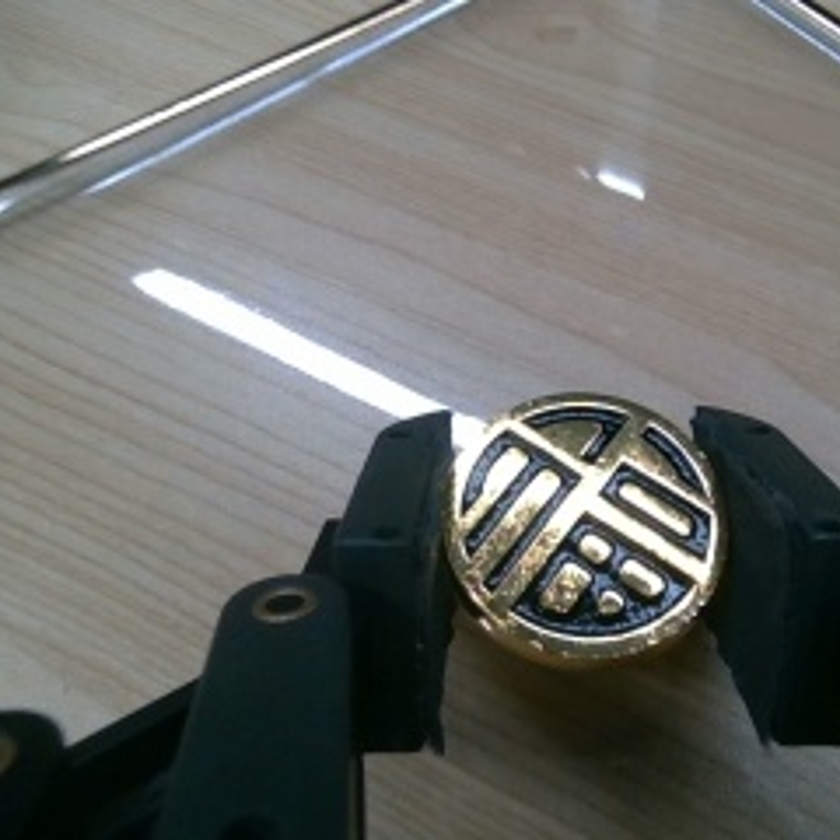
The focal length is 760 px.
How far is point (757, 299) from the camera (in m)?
0.137
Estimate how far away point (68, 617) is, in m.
0.111
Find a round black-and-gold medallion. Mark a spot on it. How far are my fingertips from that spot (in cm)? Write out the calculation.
Where the fingertips would meet: at (566, 464), depth ≈ 11.2 cm
Round black-and-gold medallion: at (582, 502), depth ≈ 8.2 cm
Ahead = object depth − fingertip depth = 8.2 − 11.2 = -3.0 cm
Right of the fingertips ≈ -0.1 cm
Down from the fingertips ≈ 0.2 cm
Total distance = √(ahead² + right² + down²) = √((-3.0)² + (-0.1)² + 0.2²) = 3.0 cm
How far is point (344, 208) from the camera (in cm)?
14.9
